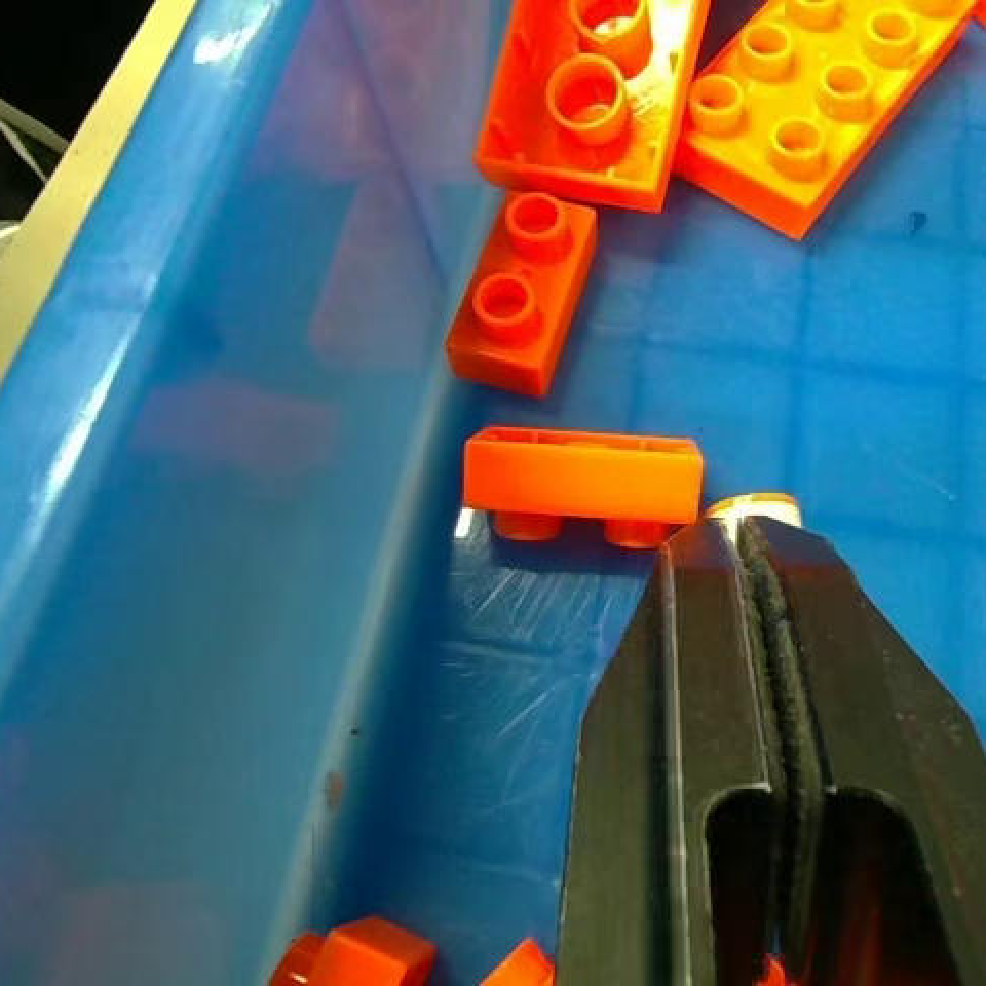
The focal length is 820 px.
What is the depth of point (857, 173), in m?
0.15
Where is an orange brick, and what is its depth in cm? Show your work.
Position in the image: (582, 479)
Endpoints: (462, 480), (700, 496)
Size in the image = √((700 − 462)² + (496 − 480)²) = 239 px
Real size ≈ 3.5 cm
Distance = focal length × real size ÷ size in the image = 820 × 3.5 ÷ 239 = 12.0 cm
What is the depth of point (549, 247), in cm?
13.3
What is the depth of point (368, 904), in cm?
11.1
